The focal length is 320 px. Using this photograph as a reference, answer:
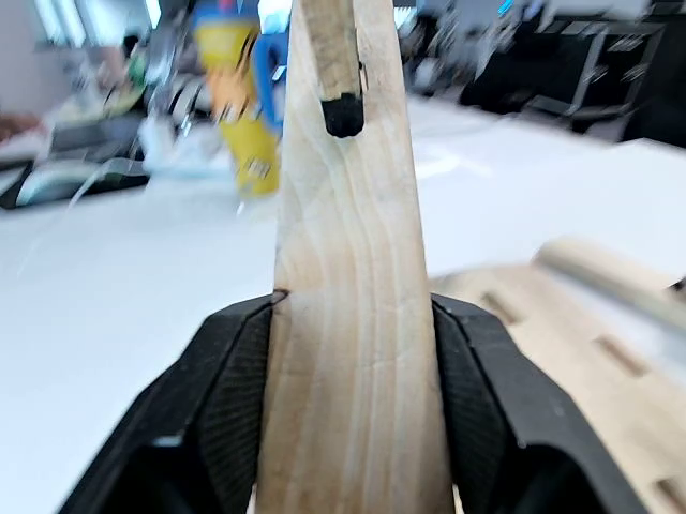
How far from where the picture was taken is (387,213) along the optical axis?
9.2 cm

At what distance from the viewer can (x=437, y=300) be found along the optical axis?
0.285 feet

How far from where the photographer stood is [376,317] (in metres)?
0.082

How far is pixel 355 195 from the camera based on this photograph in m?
0.095

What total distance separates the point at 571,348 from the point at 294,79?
0.209 metres

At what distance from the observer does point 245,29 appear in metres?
0.368

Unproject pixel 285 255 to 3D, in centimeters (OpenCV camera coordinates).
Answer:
(-1.9, -0.7, 9.3)

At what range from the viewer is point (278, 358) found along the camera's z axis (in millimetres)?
81

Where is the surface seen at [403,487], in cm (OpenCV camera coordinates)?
(1.1, 4.3, 6.7)

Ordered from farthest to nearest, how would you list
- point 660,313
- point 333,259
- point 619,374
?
point 660,313
point 619,374
point 333,259

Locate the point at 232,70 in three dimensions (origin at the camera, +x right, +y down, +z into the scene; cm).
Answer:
(-13.9, -24.8, 38.4)

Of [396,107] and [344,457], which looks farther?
[396,107]

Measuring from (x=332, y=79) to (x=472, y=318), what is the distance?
0.073 metres

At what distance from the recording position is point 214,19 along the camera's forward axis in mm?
359

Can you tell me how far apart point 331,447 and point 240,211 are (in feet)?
1.350

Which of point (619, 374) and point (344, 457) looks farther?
point (619, 374)

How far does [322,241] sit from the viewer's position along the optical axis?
9.2 centimetres

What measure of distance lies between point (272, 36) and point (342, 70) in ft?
1.217

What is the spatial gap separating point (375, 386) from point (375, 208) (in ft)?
0.160

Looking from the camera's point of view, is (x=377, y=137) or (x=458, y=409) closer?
(x=458, y=409)

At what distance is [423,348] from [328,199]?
5.0 cm

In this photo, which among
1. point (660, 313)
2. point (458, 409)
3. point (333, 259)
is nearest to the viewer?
point (458, 409)

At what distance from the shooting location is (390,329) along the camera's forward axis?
0.080 m
